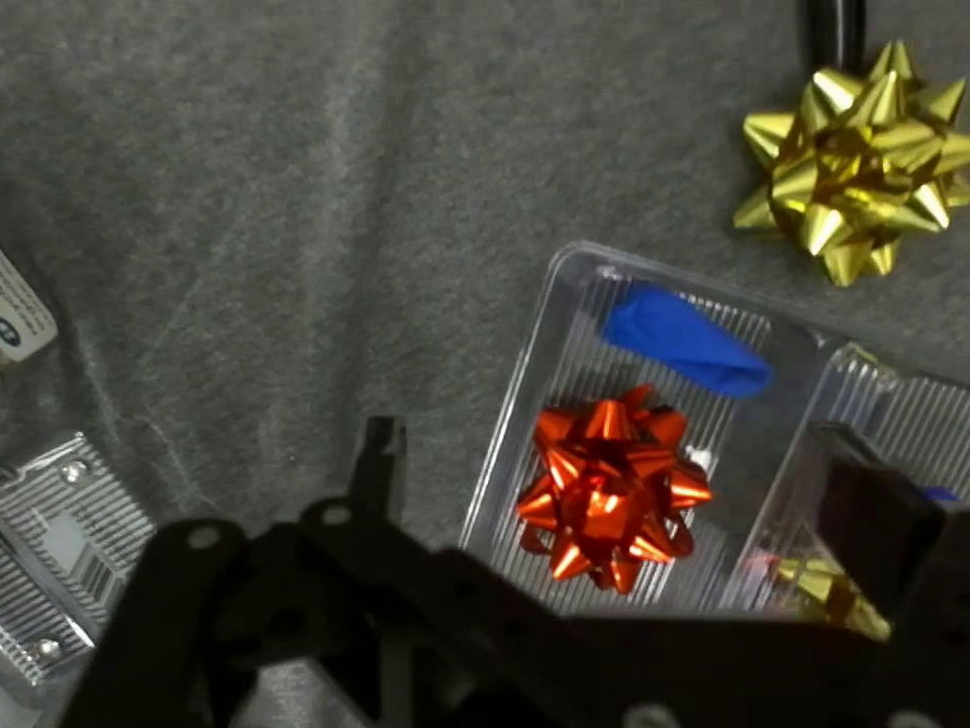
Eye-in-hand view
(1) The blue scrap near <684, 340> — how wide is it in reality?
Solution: 0.9 inches.
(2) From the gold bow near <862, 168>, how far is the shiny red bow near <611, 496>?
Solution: 4.9 inches.
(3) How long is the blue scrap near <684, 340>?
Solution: 2.3 inches.
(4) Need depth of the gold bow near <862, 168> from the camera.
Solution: 8.7 inches.
